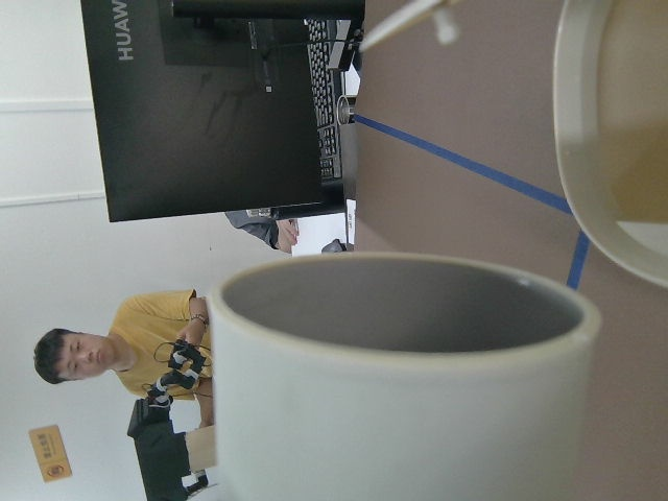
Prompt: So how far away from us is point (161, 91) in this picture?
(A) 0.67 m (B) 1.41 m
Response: A

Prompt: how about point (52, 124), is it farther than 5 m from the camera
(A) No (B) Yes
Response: A

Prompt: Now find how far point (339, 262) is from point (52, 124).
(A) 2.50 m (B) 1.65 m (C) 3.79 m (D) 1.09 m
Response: A

